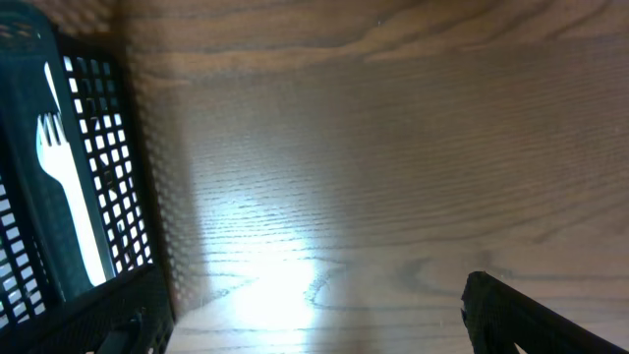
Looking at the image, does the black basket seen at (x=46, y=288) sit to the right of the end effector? No.
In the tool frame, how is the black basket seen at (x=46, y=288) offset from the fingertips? Shift 23.7 cm left, 13.7 cm down and 14.1 cm forward.
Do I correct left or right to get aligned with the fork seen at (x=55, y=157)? Left, as far as I can tell.
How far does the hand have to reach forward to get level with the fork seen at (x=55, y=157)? 16.4 cm ahead.
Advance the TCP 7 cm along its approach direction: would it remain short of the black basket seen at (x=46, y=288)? Yes.
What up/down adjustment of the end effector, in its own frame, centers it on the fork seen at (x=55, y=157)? The gripper's vertical error to the fork seen at (x=55, y=157), expressed in its own frame, is 2.1 cm down.
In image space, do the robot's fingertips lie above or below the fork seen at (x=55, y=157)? In the camera image, the robot's fingertips are below the fork seen at (x=55, y=157).
